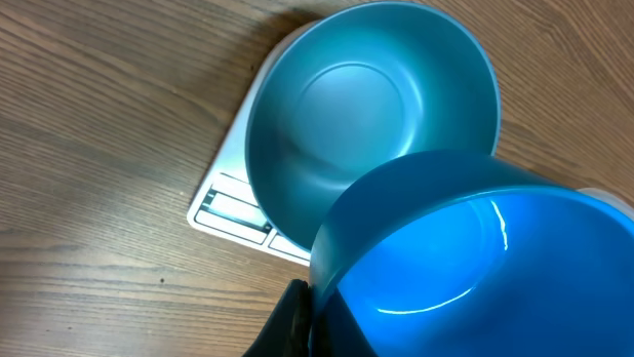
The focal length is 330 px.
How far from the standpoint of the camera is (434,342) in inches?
4.97

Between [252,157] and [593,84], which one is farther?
[593,84]

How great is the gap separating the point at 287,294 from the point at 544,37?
36.7 centimetres

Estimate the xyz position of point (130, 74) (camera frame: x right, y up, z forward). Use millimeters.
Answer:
(-139, 78, 247)

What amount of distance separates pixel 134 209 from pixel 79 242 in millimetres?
57

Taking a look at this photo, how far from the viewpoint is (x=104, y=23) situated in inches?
9.10

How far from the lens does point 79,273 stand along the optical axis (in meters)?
0.30

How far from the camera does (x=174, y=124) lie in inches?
10.59

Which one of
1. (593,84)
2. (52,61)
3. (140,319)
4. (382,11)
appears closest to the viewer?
(382,11)

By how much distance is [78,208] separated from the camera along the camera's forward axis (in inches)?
10.87

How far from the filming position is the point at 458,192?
0.247ft

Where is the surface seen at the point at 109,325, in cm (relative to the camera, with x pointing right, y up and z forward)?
(-20.6, -14.6, 32.7)

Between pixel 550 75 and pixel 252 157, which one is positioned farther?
pixel 550 75

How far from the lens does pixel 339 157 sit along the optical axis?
10.88 inches

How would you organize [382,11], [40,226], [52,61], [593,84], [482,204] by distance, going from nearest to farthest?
[482,204]
[382,11]
[52,61]
[40,226]
[593,84]

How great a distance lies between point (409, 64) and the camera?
0.798ft

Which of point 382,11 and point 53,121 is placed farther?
point 53,121

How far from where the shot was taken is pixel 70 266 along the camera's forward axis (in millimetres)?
294

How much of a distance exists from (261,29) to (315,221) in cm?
15.3

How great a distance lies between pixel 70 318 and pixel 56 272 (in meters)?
0.05

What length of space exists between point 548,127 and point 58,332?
0.55 metres

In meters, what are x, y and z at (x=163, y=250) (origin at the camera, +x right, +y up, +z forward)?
(-0.143, -0.067, 0.310)

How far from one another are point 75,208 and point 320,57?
235 mm
